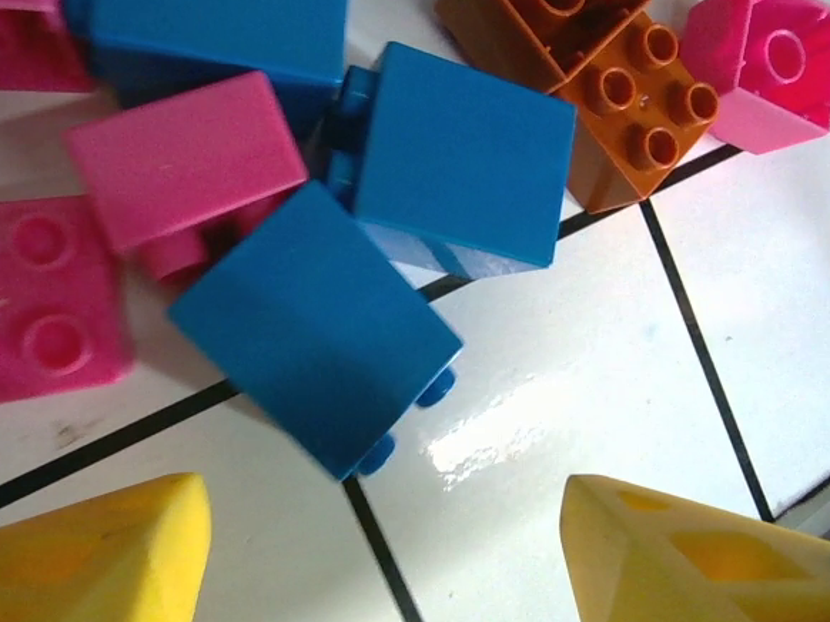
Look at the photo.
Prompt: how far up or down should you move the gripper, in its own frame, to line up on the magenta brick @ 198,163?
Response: 52 mm up.

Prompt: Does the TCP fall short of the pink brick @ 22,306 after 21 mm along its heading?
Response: No

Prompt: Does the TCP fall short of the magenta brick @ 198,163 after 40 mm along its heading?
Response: No

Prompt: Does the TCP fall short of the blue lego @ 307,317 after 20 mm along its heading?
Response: No

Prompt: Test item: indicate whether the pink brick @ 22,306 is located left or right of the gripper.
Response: left

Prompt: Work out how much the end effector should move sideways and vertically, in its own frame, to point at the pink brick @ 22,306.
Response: 57 mm left; 32 mm up.

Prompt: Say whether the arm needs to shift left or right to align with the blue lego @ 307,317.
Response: Left.

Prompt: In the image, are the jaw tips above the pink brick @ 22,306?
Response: No.

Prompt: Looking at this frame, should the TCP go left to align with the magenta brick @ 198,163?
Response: Yes

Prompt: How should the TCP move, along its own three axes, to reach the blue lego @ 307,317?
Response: 12 mm left; 29 mm up; 10 mm forward.

